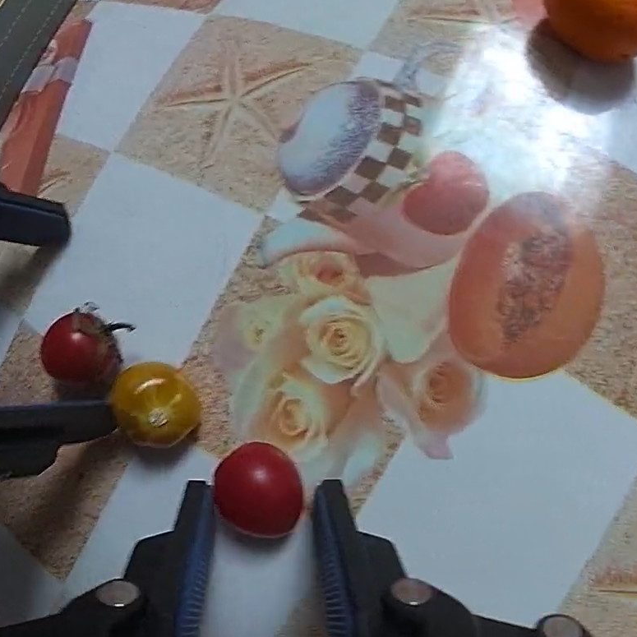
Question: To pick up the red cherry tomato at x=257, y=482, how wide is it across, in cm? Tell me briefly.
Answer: I'd say 2.1 cm.

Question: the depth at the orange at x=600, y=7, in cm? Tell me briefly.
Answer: Roughly 9.1 cm from the viewpoint.

